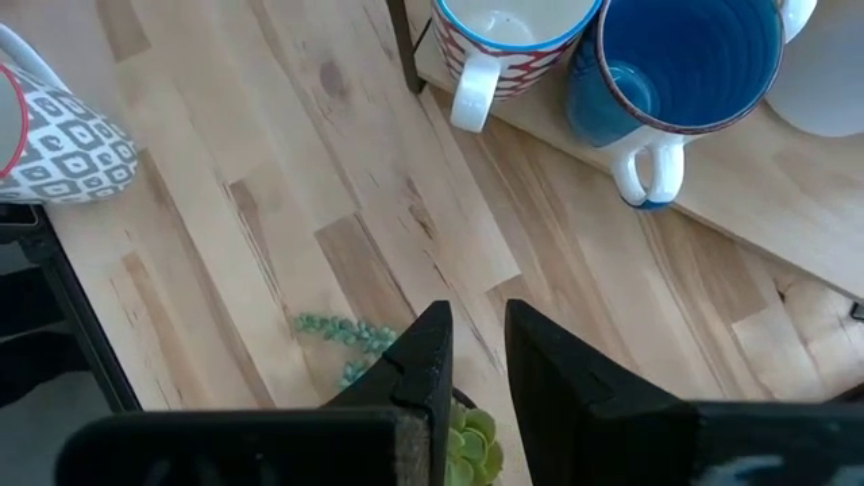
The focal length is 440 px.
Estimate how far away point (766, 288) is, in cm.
34.8
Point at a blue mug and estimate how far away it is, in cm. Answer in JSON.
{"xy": [677, 60], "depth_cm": 25.1}
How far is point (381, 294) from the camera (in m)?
0.34
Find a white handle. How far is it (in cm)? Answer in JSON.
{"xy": [481, 72], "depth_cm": 19.9}
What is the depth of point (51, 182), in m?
0.27
